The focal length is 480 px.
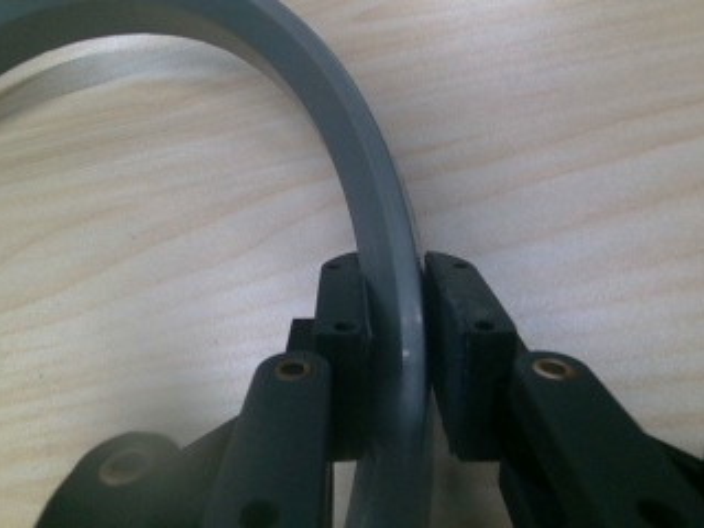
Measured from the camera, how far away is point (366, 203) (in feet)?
0.32

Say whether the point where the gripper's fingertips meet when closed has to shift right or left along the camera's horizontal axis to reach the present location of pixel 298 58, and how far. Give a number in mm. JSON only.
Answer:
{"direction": "left", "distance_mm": 21}

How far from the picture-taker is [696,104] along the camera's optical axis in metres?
0.12

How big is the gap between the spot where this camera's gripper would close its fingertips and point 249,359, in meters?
0.05

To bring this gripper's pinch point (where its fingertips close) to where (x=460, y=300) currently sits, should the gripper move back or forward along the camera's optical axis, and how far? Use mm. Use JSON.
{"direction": "back", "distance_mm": 32}

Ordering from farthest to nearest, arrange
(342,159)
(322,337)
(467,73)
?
1. (467,73)
2. (342,159)
3. (322,337)

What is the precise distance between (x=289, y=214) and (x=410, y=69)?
5.8cm

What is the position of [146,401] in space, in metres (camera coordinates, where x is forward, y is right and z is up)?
(0.135, -0.058, -0.039)

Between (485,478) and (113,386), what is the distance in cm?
10.7

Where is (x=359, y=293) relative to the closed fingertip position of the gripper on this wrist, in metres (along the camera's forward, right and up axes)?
(-0.025, -0.007, 0.001)

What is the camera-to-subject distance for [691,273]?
11.0 centimetres

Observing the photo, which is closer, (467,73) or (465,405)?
(465,405)

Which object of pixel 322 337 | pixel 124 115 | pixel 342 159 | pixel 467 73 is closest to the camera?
pixel 322 337

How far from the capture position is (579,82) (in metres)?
0.13

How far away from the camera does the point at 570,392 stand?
0.06m

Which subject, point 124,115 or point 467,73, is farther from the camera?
point 124,115

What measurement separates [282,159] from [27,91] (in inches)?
4.77

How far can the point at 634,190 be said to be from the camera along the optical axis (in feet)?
0.39

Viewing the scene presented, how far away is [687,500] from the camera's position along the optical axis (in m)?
0.05

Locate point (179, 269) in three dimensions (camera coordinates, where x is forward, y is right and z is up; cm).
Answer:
(14.5, -5.3, -0.2)

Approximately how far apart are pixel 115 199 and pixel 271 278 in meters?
0.07

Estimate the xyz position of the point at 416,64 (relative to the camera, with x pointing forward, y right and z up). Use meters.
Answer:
(0.147, 0.020, 0.061)

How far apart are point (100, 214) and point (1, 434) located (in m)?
0.07

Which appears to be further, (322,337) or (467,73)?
(467,73)

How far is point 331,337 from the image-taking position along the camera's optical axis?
2.92 inches

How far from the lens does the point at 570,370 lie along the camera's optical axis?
0.07m

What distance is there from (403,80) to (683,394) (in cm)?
11.0
